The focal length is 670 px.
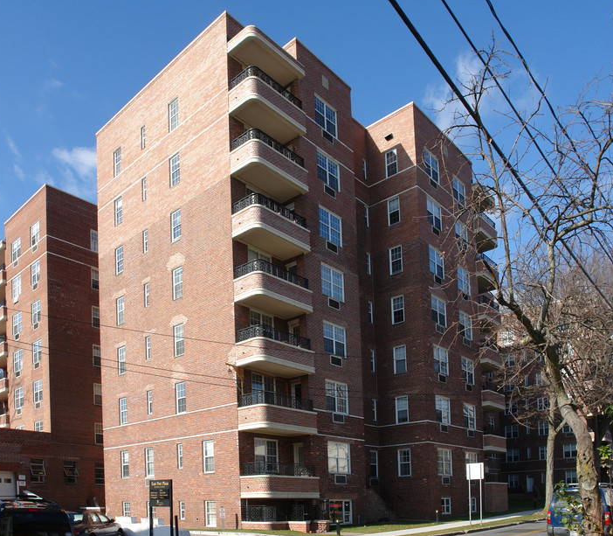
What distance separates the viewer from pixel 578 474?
1138 cm

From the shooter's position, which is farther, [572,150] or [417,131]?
[417,131]

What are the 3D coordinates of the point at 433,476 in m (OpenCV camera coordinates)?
(7.53, 12.33, 39.71)

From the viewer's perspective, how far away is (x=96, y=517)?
23990 millimetres

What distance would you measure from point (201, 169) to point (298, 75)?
25.6ft

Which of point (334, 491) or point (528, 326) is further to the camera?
point (334, 491)

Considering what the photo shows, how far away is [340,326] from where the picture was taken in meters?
38.1

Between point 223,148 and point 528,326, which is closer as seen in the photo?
point 528,326

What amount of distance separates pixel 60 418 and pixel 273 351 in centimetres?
2117

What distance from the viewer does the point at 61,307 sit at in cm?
4768

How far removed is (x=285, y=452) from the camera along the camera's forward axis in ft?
113

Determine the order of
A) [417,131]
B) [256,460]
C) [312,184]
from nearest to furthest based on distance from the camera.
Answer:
[256,460], [312,184], [417,131]

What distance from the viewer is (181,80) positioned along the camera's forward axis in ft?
130

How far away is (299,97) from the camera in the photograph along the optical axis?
3871 cm

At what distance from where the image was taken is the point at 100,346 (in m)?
44.2

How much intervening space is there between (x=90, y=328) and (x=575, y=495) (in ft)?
131

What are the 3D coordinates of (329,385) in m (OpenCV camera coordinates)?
(1.25, 6.35, 36.35)

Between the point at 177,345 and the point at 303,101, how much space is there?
51.2 ft

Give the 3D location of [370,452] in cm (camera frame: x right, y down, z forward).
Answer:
(398, 1144, 4150)

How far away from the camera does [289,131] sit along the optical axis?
37673mm

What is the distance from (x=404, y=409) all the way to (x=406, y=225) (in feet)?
38.7

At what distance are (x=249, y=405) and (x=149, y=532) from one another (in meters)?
9.22

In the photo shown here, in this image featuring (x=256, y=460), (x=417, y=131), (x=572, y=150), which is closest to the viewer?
(x=572, y=150)
